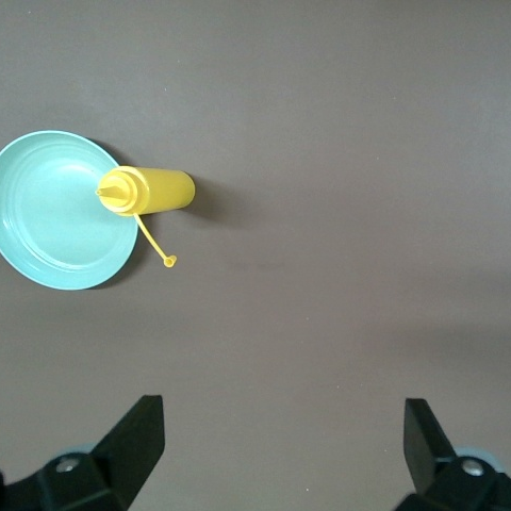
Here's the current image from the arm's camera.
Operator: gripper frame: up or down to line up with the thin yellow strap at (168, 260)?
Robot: The gripper should go up.
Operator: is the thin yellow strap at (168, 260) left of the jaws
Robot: yes
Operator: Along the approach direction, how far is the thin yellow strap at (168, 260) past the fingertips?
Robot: 26.0 cm or so.
